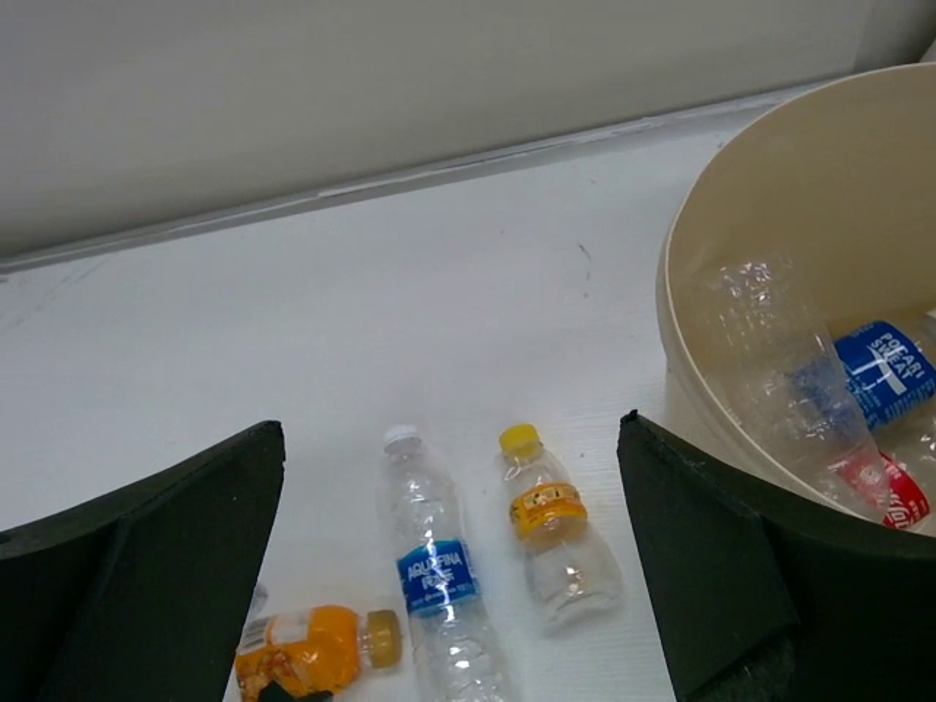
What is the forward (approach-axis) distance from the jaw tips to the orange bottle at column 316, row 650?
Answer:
~0.9 in
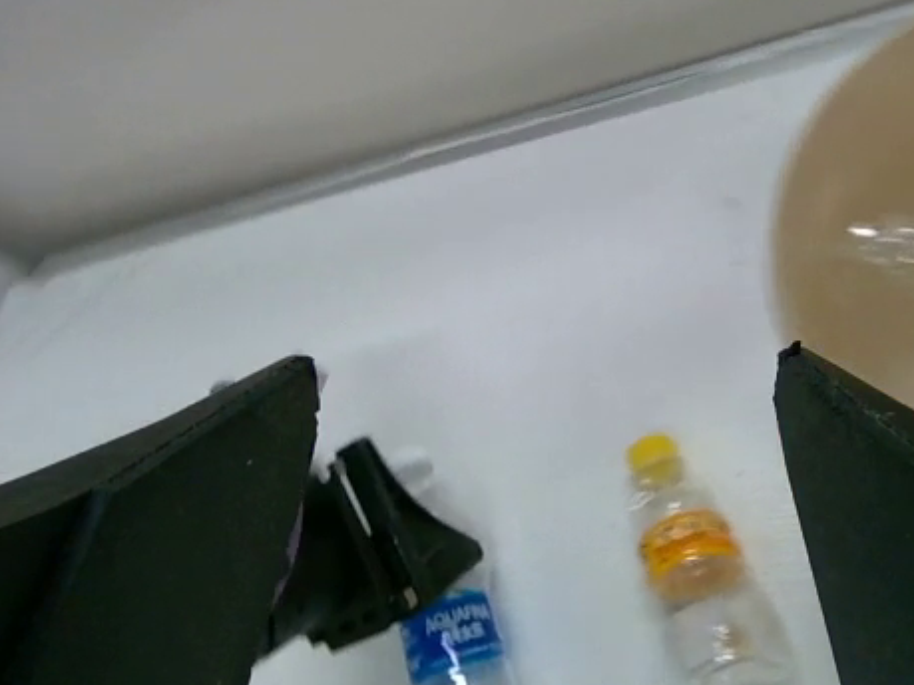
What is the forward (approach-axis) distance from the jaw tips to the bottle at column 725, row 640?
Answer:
~1.7 in
